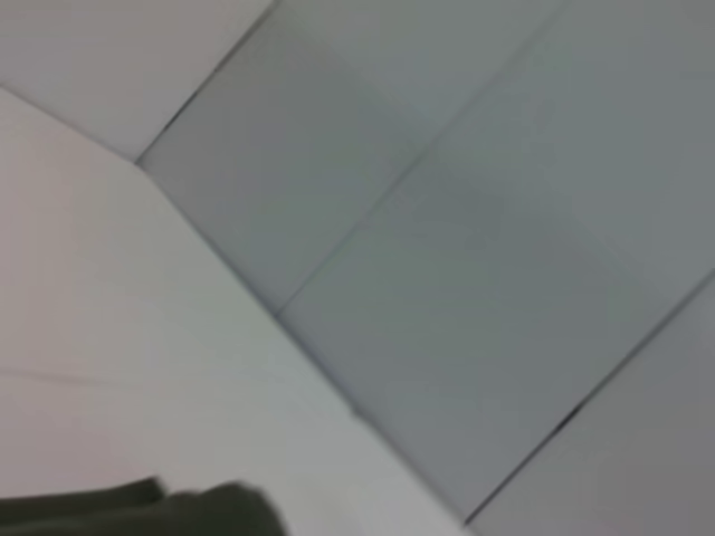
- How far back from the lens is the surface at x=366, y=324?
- About 843mm.
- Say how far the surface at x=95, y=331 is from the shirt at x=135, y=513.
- 202mm or so.
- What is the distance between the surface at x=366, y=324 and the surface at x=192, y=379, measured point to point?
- It comes to 312mm.
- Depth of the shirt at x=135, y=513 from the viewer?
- Roughly 360mm from the viewpoint.
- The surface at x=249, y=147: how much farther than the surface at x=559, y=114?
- 186mm farther.
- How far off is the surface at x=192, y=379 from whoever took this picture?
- About 572mm.
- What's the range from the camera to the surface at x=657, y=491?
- Its depth is about 677mm.
